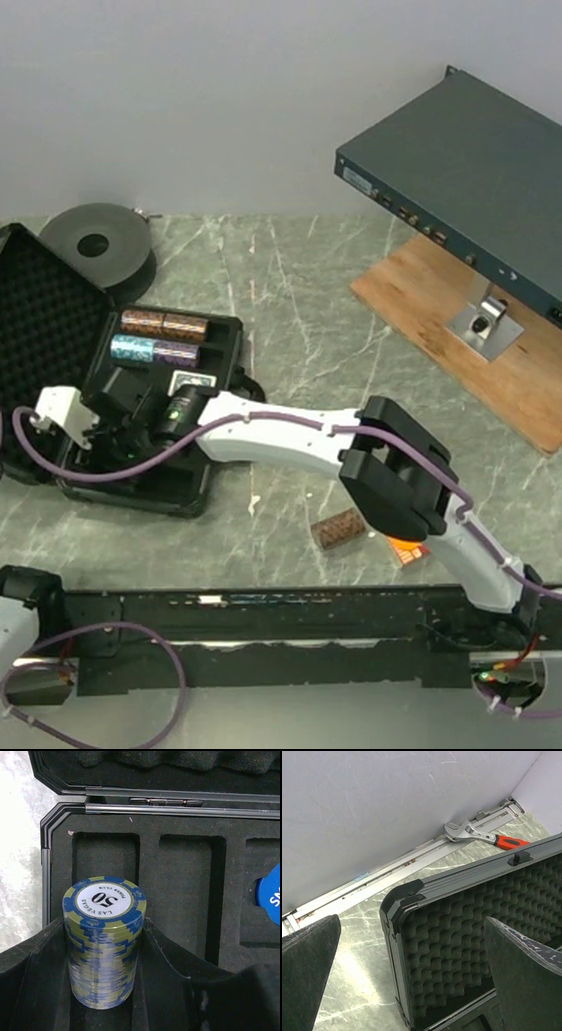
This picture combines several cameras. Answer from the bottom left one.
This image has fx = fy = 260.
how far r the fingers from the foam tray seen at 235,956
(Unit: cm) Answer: 8.5 centimeters
